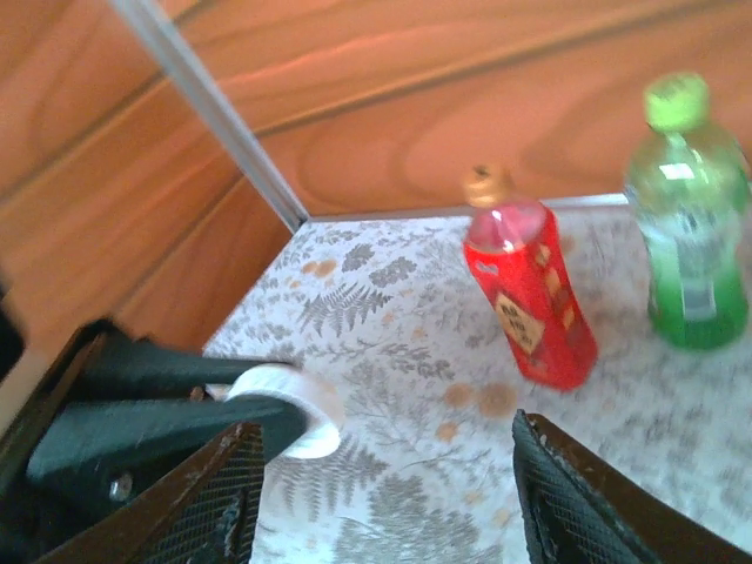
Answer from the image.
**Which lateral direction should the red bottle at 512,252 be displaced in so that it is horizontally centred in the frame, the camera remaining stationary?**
left

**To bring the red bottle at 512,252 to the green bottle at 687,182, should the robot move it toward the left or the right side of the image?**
right

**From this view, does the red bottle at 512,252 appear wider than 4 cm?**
yes

